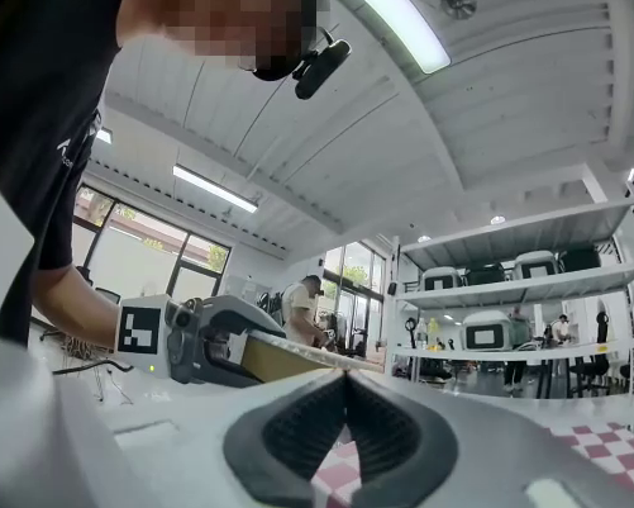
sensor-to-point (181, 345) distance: 0.19 metres
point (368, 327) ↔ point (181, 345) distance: 4.65 metres
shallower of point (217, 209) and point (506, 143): point (506, 143)
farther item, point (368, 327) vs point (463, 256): point (368, 327)
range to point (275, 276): 4.00 metres
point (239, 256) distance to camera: 3.78 metres
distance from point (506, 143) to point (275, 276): 4.05 metres
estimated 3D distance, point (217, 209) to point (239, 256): 0.99 metres
